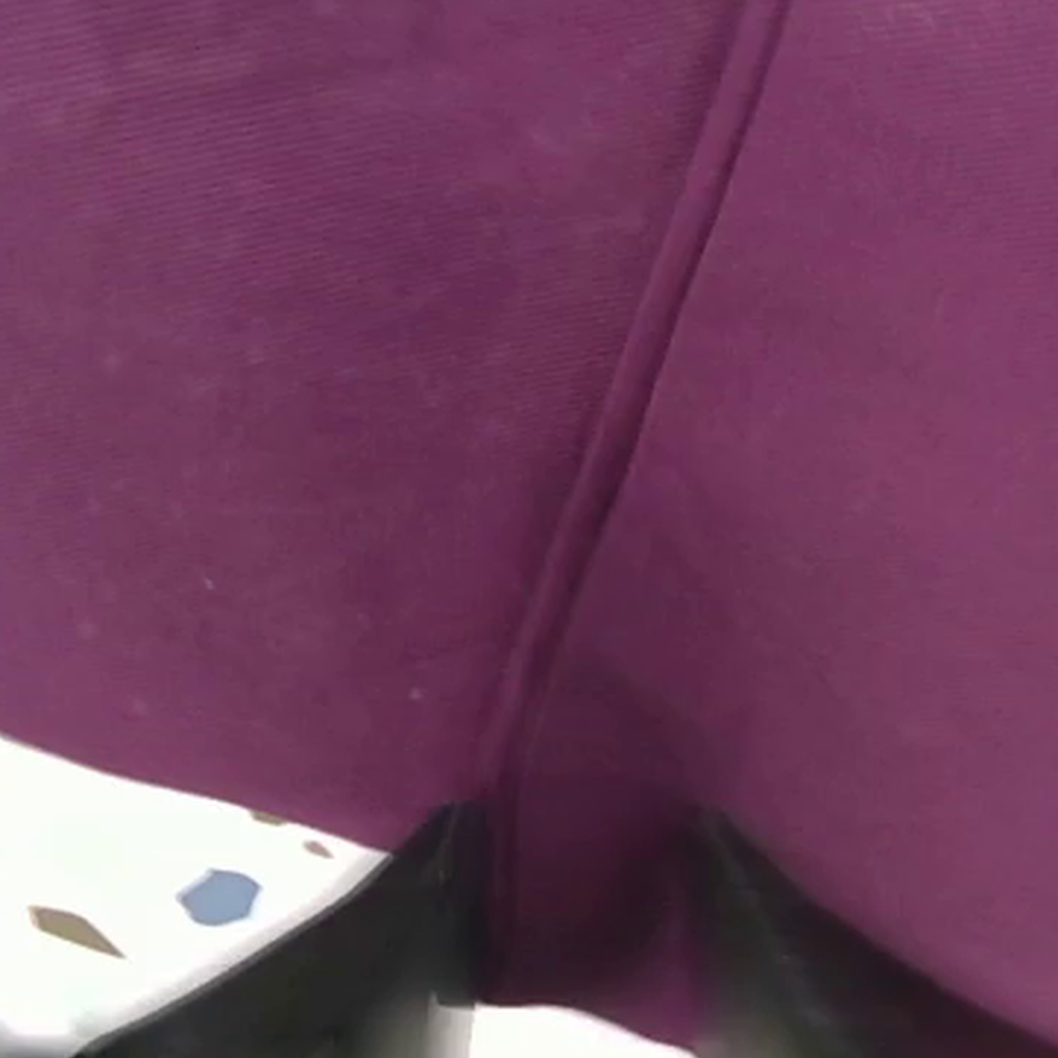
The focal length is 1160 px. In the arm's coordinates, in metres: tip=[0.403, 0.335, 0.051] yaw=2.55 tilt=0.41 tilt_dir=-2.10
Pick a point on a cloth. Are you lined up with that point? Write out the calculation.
Cloth: pixel (904, 420)
Spot straight below the gripper: (584, 776)
Gap right in the image ≈ 0.039 m
Gap up in the image ≈ 0.050 m
Image right, in the arm's axes = (cos(yaw), sin(yaw)) = (cos(2.55), sin(2.55)) = (-0.830, 0.558)
Image up, in the arm's axes = (-sin(yaw), cos(yaw)) = (-0.558, -0.830)
Move = gap right · image right + gap up · image up = 0.039 · (-0.830, 0.558) + 0.050 · (-0.558, -0.830) = (-0.060, -0.020) m
Goal = tip + move = (0.403, 0.335) + (-0.060, -0.020) = (0.343, 0.315) m
Length of the move = √((-0.060)² + (-0.020)²) = 0.063 m
Lined up (within 0.02 m)? 0.063 ≥ 0.02, so no
